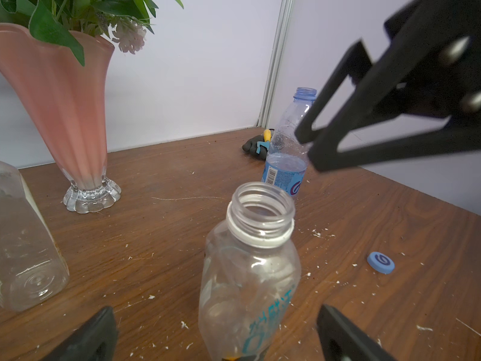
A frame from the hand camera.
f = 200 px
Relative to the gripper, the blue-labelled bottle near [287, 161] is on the right.
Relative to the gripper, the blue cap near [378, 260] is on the right.
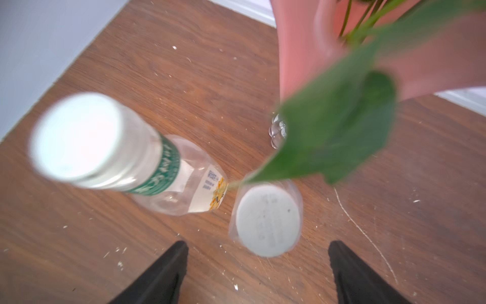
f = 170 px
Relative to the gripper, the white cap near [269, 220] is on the right.
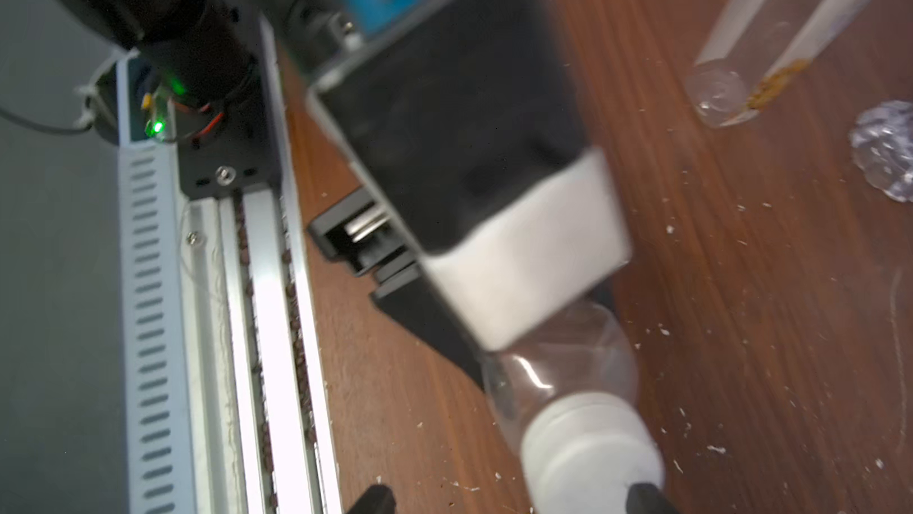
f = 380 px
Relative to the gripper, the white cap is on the right.
